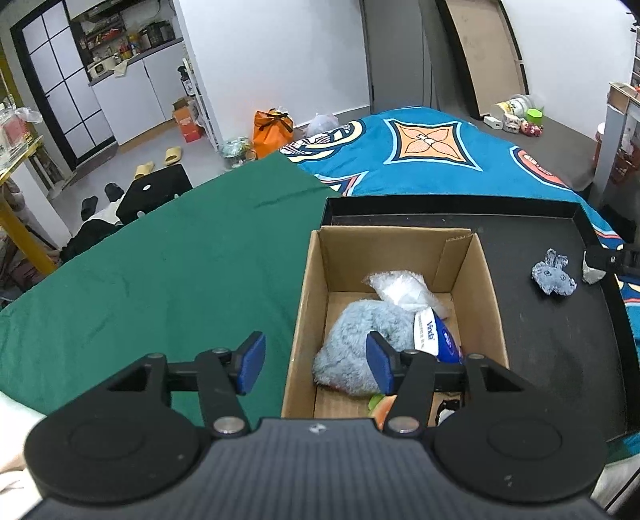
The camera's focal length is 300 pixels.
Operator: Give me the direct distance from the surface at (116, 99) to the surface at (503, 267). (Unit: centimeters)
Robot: 280.9
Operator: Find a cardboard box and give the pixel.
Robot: (308, 304)
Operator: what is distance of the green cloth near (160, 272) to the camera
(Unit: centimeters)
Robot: 44.3
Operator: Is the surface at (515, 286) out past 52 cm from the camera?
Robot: Nope
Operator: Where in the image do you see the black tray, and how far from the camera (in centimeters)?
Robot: (551, 360), 24.5 cm
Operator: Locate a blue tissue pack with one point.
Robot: (437, 342)
